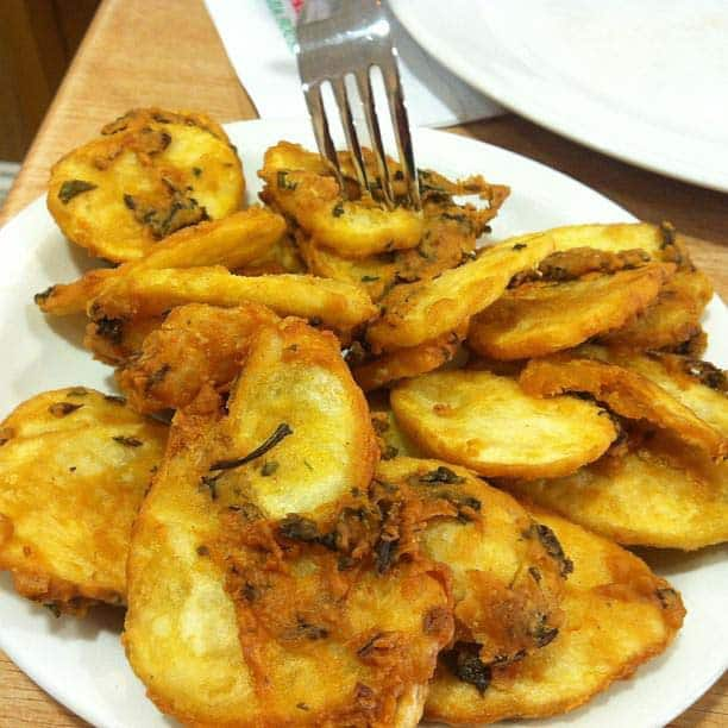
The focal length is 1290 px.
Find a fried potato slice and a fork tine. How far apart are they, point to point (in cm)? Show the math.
Fried potato slice: at (232, 293), depth ≈ 29.4 cm
Fork tine: at (401, 129), depth ≈ 35.6 cm
Offset across the image ≈ 6.3 cm
Depth offset = 35.6 - 29.4 = 6.2 cm
Straight-line distance = √(offset across the image² + depth offset²) = √(6.3² + 6.2²) = 8.8 cm
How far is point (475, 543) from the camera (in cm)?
26.7
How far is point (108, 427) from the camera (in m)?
0.305
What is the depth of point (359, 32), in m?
0.383
